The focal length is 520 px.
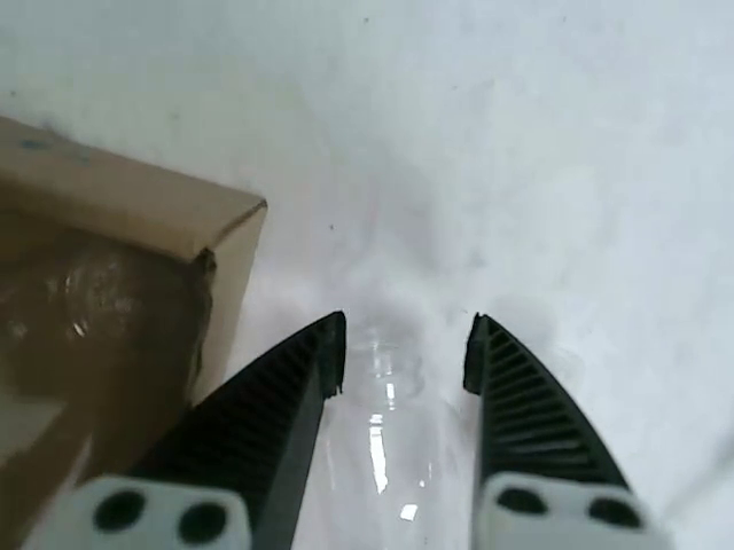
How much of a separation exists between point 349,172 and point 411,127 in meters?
0.021

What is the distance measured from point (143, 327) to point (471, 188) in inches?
3.92

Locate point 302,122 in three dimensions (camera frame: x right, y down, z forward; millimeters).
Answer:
(-20, -41, 138)

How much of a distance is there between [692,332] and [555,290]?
0.141 ft

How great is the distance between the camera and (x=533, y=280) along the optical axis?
0.149 meters

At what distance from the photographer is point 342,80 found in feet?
0.445

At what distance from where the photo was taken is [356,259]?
0.483 ft

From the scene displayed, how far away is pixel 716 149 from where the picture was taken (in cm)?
14.2

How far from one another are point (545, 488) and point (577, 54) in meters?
0.110

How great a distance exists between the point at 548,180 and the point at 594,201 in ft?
0.047

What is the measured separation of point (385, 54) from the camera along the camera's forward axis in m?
0.135

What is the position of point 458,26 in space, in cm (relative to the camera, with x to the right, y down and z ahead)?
(2.1, -6.4, 13.4)

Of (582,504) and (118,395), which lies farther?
(118,395)

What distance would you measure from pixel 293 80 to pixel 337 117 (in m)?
0.015

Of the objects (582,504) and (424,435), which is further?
(424,435)

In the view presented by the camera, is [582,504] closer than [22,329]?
Yes

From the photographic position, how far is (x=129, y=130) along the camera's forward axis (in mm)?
137

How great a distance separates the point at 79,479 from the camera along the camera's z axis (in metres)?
0.153

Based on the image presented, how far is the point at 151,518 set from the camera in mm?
71

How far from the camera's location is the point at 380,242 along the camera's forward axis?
146 millimetres

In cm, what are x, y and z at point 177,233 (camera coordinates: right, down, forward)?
(-3.4, -0.7, 8.9)
